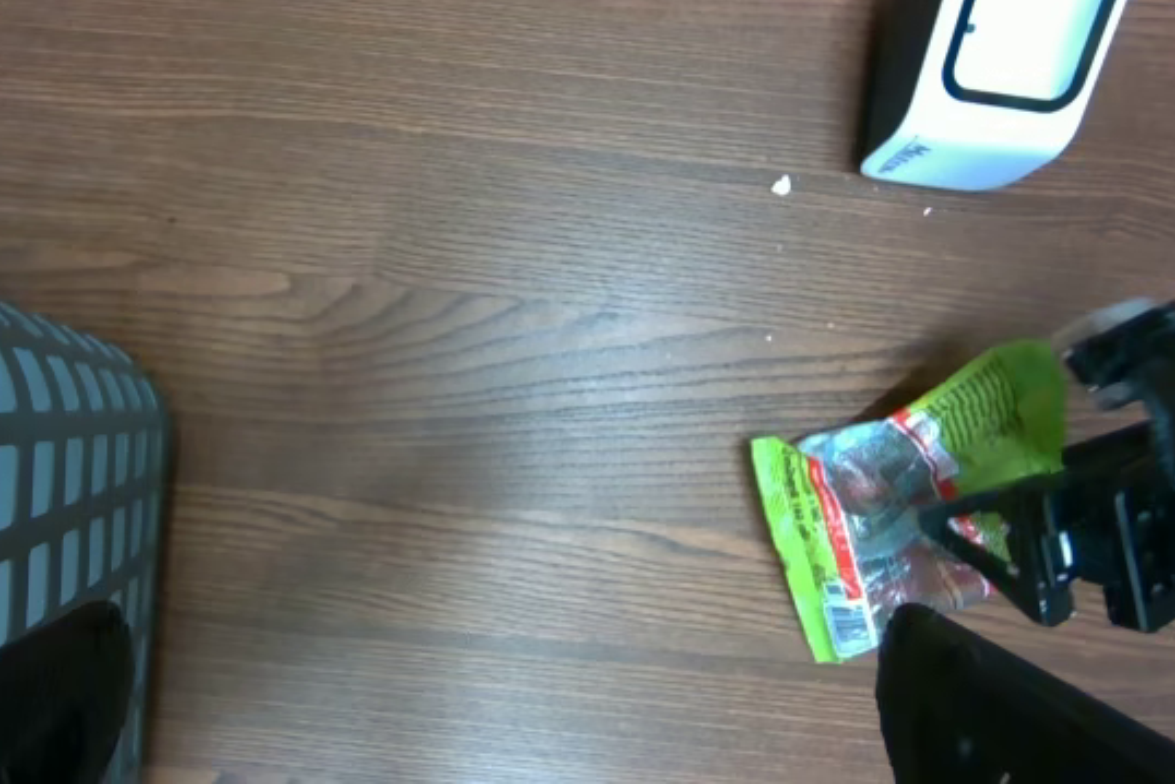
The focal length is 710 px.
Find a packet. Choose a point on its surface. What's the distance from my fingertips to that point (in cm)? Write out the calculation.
Where the fingertips would meet: pixel (489, 645), depth ≈ 9.5 cm
Packet: pixel (848, 481), depth ≈ 40.1 cm
Forward = object depth − fingertip depth = 40.1 − 9.5 = 30.6 cm
Right of the fingertips ≈ 20.0 cm
Down from the fingertips ≈ 1.6 cm
Distance = √(forward² + right² + down²) = √(30.6² + 20.0² + 1.6²) = 36.6 cm
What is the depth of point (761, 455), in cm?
40.7
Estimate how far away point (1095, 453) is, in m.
0.35
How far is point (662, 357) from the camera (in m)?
0.41
